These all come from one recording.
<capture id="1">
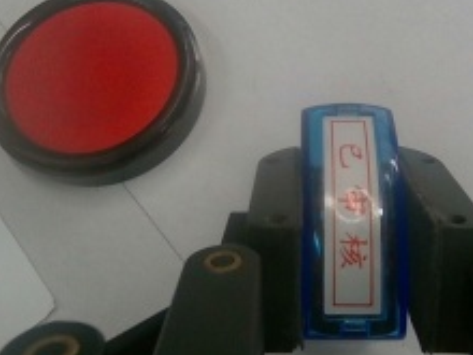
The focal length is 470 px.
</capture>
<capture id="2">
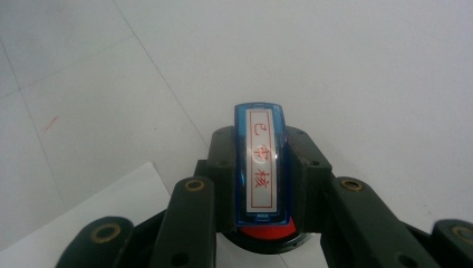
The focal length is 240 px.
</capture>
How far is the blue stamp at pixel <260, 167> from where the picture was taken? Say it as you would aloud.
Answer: nine centimetres
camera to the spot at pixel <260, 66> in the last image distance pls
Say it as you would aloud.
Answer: eighteen centimetres
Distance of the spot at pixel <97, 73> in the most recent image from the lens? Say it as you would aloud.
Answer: eighteen centimetres
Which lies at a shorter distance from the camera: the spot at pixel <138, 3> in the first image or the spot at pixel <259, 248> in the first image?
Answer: the spot at pixel <259, 248> in the first image
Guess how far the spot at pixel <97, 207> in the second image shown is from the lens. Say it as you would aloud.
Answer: fourteen centimetres
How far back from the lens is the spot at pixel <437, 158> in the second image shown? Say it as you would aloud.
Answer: fifteen centimetres
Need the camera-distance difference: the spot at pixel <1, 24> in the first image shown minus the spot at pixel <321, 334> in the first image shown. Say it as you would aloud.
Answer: ten centimetres
